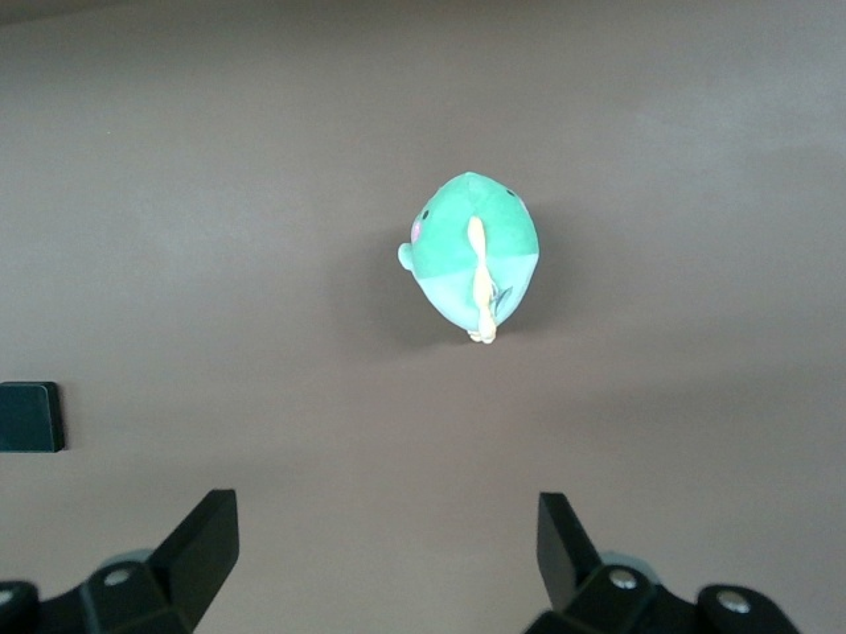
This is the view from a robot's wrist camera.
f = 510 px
Give me the depth of the plush toy seen at 471,254. A rough figure will do. 38cm
The plush toy seen at 471,254 width? A rough figure will do. 10cm
